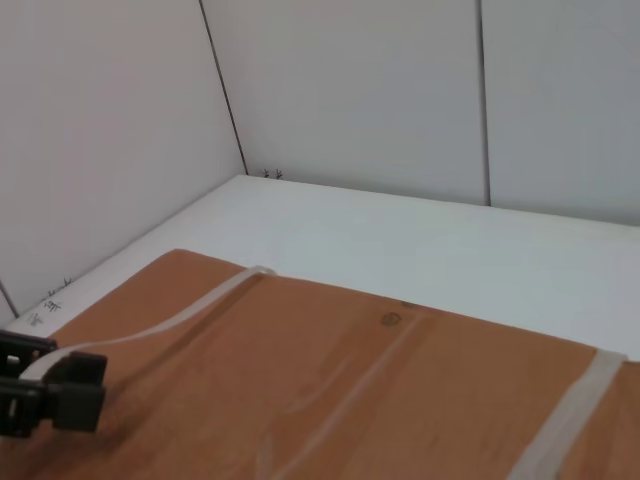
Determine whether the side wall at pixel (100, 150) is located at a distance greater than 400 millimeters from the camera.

yep

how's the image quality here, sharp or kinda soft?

it's a bit soft and blurry, with fairly even, dull lighting.

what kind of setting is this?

it's a plain white surface closed in by pale wall panels that meet at a corner.

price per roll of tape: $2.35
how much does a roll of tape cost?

$2.35 per roll

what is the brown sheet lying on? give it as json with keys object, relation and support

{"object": "brown sheet", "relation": "on", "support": "white surface"}

